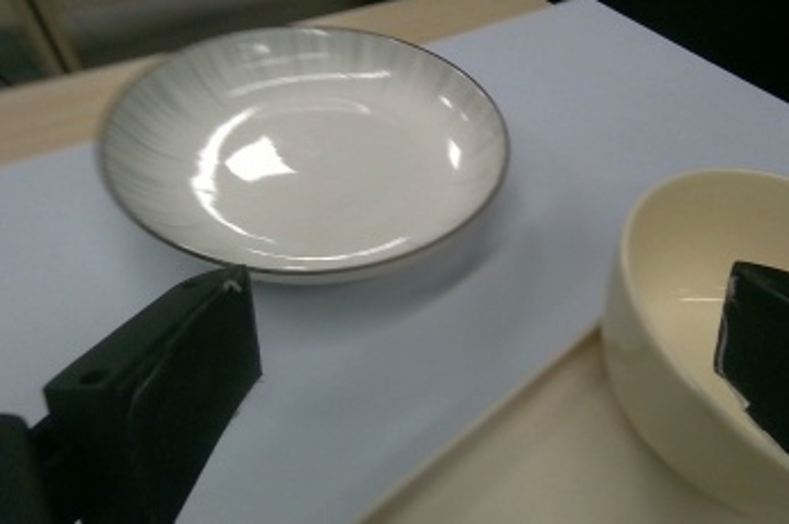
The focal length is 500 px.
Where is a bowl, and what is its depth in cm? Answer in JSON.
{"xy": [304, 142], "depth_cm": 25.6}
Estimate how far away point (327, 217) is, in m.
0.23
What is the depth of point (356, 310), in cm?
20.2
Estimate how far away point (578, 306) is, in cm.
21.7
